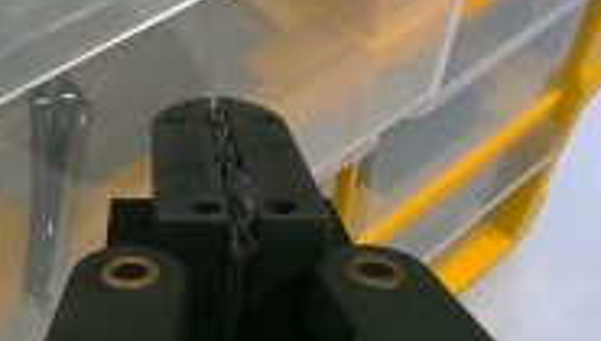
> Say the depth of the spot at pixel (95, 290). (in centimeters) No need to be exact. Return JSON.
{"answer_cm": 7}
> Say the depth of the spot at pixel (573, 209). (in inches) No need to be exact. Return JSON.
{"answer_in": 16}
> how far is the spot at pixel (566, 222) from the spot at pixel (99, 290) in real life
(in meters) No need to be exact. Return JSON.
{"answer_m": 0.38}
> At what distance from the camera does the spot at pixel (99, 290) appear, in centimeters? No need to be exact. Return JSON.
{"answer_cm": 7}
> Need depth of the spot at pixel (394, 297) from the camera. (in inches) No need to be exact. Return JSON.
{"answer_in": 3}
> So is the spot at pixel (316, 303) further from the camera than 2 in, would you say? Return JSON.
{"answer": true}
